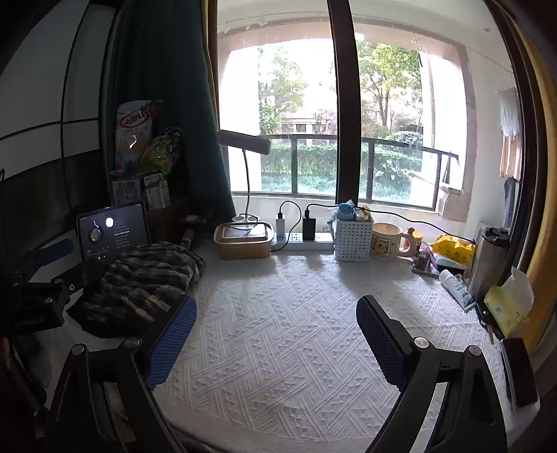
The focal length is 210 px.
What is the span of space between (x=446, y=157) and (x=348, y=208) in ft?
6.57

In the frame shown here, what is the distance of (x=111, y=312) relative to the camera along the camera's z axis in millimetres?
300

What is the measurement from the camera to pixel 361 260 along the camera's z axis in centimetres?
54.5

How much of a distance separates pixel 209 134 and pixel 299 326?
0.53m

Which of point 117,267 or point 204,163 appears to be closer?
point 117,267

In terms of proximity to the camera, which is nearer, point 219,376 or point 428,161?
point 219,376

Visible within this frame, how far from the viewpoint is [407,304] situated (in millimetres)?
372

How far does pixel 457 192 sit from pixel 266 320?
218.9cm

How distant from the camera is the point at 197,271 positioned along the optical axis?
462 mm

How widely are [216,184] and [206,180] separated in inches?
1.42

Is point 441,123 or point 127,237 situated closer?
point 127,237

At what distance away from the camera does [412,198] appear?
1.84m

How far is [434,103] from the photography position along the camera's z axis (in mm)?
1373

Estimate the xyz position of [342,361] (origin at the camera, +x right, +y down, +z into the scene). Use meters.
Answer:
(0.102, 0.188, 0.281)

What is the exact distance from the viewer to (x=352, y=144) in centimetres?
57.1

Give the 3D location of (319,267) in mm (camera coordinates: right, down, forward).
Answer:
(111, 71, 536)

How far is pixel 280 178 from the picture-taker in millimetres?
2106
